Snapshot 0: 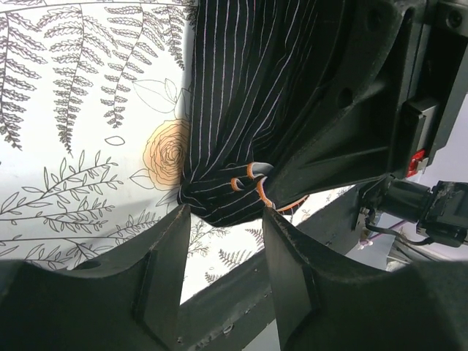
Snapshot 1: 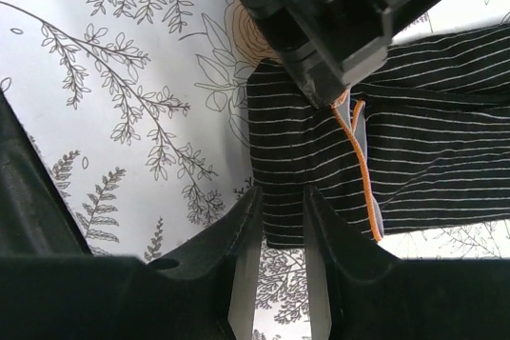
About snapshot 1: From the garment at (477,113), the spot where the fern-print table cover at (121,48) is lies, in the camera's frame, 5.9 in left, 1.1 in up and 0.1 in back.
